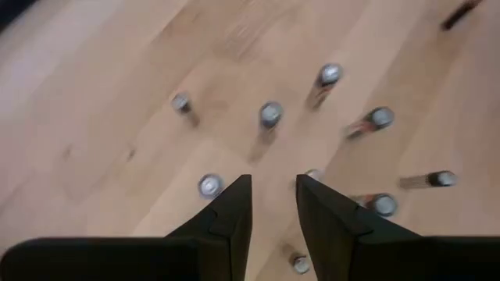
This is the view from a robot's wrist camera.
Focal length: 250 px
Is the small dark-and-silver cylindrical battery at (441,179) positioned to the right of the end effector? Write 1 for yes and 0 for no.
1
Does the silvery cylindrical battery at (330,71) lie more than 43 mm away from the gripper's fingertips in a direct line? Write 1 for yes and 0 for no.
1
To get to the silvery cylindrical battery at (330,71), does the small dark-and-silver cylindrical battery at (441,179) need to travel up or down in the frame?
up
Would advancing the gripper 20 mm along its pointing direction carry the fingertips beyond the point level with the small dark-and-silver cylindrical battery at (441,179)? Write 1 for yes and 0 for no.
0
